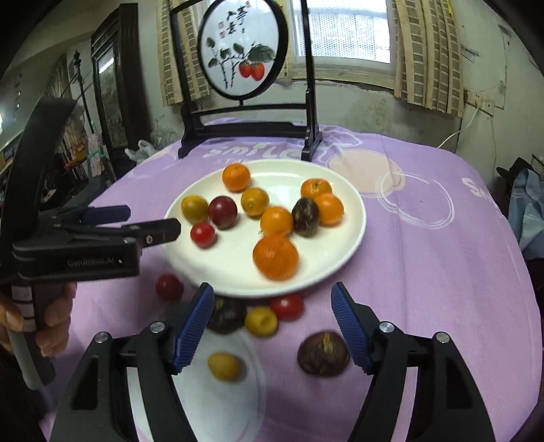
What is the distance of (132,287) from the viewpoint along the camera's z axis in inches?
8.48

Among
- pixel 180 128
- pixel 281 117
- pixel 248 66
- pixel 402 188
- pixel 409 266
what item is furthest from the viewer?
pixel 180 128

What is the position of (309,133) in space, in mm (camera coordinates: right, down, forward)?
(74, -202, 394)

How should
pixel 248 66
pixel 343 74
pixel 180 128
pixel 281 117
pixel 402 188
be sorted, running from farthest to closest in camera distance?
pixel 180 128
pixel 281 117
pixel 343 74
pixel 248 66
pixel 402 188

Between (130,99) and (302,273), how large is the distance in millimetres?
1646

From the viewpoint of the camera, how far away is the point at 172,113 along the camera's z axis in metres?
1.206

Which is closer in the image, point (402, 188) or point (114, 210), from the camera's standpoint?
point (114, 210)

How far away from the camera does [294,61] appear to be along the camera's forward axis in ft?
2.582

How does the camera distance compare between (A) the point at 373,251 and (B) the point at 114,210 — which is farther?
(A) the point at 373,251

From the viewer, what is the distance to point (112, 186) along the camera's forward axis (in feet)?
1.378

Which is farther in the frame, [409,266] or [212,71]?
[212,71]

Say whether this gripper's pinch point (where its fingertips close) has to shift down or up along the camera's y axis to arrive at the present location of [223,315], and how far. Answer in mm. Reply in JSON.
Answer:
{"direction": "down", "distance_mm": 35}

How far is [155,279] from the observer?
8.80 inches

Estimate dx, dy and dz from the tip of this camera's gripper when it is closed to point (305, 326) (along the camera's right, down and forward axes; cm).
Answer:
(2.8, 4.8, 4.5)

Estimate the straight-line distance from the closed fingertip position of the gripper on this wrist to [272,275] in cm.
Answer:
6.0

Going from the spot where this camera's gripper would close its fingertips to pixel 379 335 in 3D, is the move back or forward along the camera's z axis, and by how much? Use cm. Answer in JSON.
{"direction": "back", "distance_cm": 6.1}

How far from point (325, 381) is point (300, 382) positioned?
0.021m

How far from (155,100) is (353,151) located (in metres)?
1.530

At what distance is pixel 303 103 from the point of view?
38.0 cm

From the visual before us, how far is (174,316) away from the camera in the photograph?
0.267 ft

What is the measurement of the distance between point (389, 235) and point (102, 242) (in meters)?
0.280

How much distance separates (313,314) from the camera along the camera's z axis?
0.182 metres

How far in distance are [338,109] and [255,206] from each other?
0.910 m

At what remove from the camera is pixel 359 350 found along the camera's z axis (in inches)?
2.82

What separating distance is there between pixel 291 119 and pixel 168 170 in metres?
0.804

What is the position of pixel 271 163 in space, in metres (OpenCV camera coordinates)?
(-0.003, -0.116, 0.343)

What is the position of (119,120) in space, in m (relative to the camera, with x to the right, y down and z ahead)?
(-1.166, -0.847, 1.099)
